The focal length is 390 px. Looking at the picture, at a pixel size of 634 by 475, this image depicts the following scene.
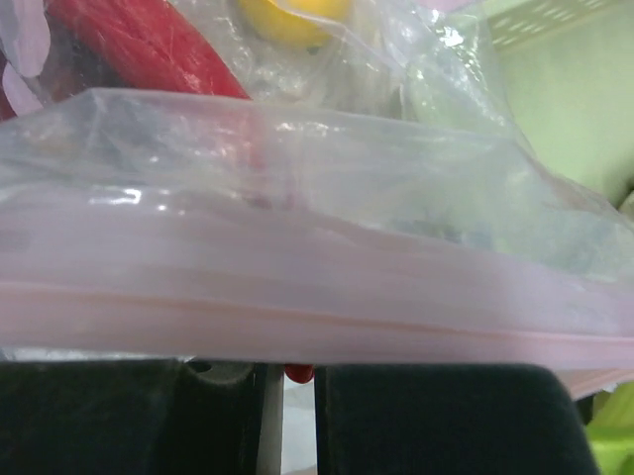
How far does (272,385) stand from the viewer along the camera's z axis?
0.230 ft

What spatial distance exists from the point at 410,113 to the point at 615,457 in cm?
16.5

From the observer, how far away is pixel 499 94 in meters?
0.198

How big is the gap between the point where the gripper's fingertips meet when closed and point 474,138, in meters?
0.121

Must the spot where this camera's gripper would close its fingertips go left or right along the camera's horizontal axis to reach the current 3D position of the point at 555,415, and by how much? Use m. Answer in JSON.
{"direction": "right", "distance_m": 0.025}

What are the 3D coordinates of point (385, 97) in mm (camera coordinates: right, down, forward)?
(33, -70, 191)

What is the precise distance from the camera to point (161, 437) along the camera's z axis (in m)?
0.031

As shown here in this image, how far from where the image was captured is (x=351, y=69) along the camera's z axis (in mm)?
189

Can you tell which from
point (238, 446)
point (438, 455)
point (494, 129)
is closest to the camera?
point (438, 455)

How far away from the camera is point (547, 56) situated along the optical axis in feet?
0.655

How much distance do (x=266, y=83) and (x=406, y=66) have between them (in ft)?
0.226

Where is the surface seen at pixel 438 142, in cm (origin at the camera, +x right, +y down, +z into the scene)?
(5.9, -4.8, 19.3)

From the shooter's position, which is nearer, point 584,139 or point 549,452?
point 549,452

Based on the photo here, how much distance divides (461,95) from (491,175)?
0.043m

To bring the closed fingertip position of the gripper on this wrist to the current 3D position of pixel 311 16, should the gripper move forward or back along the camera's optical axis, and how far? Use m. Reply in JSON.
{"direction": "forward", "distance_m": 0.031}

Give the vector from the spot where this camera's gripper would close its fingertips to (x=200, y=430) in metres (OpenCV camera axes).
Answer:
(-0.006, 0.000, -0.109)

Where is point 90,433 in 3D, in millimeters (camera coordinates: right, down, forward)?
(-18, 15, 30)

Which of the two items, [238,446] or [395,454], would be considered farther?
[238,446]

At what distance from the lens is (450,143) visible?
0.639ft

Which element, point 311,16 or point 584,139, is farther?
point 584,139

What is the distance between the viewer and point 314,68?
190mm

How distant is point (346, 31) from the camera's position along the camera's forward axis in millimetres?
184

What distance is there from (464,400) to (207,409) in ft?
0.089

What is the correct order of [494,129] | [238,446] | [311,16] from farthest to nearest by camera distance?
[494,129]
[311,16]
[238,446]

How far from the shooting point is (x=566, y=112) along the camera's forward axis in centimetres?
20.5

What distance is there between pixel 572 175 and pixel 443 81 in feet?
0.296
